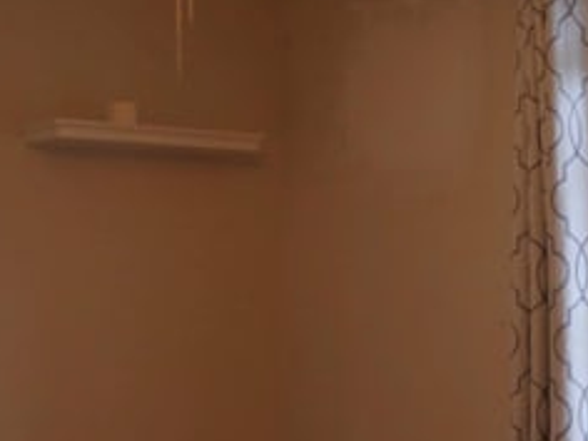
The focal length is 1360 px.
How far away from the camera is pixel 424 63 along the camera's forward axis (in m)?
3.62

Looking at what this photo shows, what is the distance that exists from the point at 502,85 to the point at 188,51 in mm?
1003

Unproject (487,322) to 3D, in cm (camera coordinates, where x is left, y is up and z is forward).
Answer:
(-49, -26, 343)

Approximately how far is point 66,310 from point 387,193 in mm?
926

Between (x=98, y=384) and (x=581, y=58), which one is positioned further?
(x=98, y=384)

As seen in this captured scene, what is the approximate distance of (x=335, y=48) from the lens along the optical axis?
392 cm

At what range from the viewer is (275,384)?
161 inches

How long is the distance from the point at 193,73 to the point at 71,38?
0.39 m

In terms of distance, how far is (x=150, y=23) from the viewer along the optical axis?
3.89 meters

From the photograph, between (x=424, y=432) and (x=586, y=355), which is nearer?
(x=586, y=355)

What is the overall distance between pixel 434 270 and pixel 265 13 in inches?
40.0

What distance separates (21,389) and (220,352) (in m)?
0.63

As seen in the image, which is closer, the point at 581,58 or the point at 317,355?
the point at 581,58

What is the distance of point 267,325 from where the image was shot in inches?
161

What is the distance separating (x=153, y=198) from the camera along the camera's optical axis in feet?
12.7

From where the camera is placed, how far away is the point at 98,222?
3.76 meters

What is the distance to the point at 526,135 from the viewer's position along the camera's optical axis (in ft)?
10.1

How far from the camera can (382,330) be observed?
375 cm

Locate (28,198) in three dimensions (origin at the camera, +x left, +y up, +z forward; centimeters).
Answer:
(70, 6, 365)

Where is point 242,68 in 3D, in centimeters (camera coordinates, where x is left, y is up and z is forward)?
(15, 44, 406)

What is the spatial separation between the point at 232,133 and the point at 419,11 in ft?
2.02
